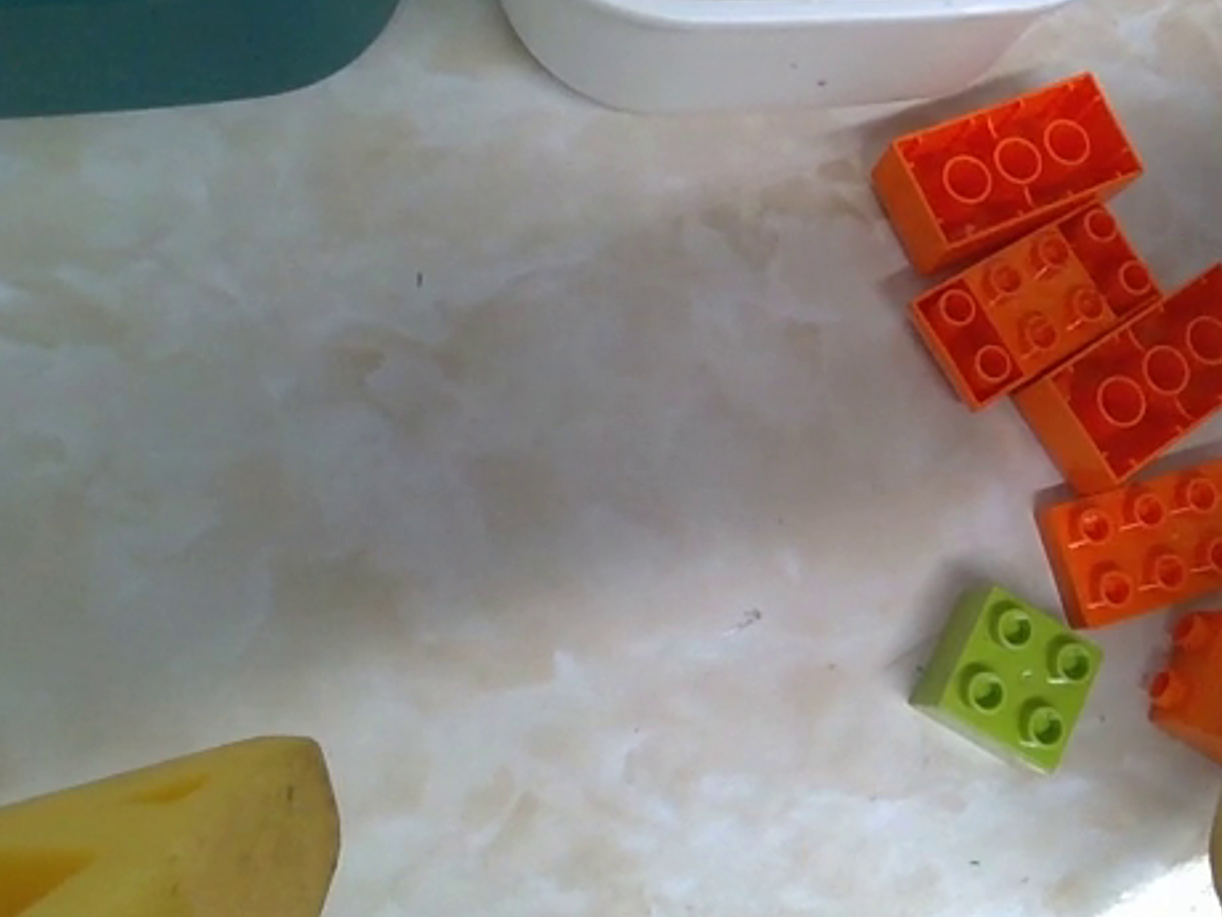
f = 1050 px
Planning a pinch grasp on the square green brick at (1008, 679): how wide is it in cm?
3.5 cm.
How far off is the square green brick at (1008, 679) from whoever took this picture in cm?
23.8 cm.
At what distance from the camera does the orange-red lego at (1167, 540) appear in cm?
26.5 cm.
